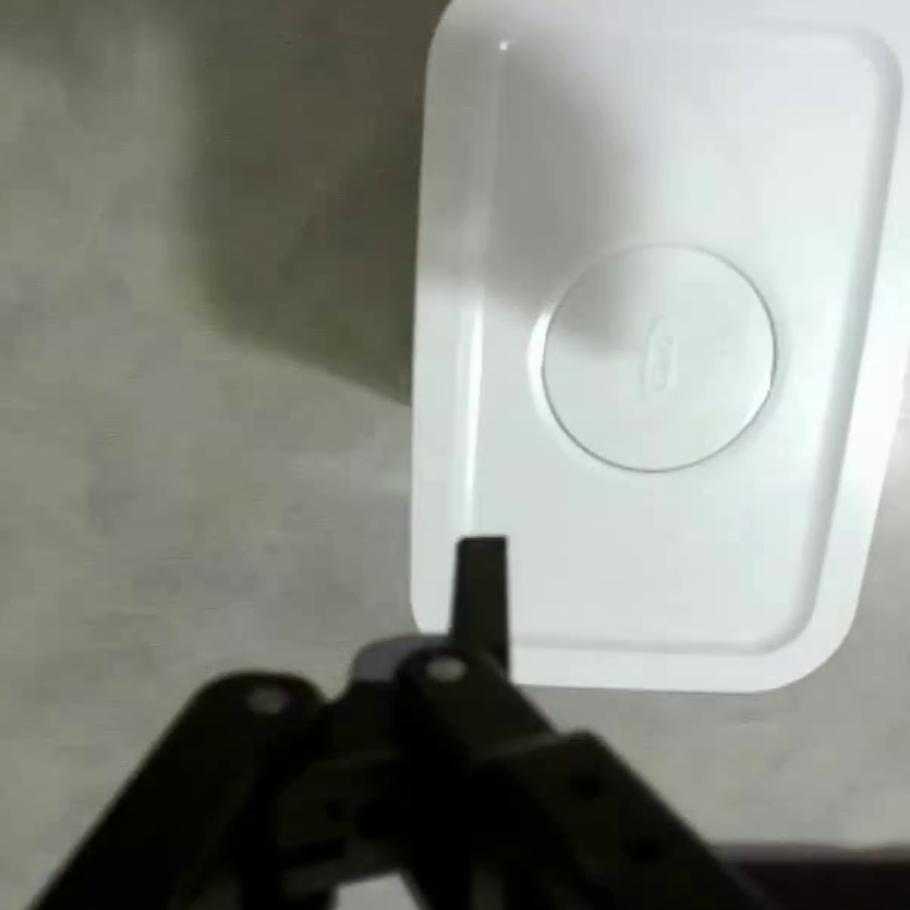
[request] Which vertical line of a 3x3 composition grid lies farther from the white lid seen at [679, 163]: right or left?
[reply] Left.
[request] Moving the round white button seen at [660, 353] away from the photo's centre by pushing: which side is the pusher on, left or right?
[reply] Left.
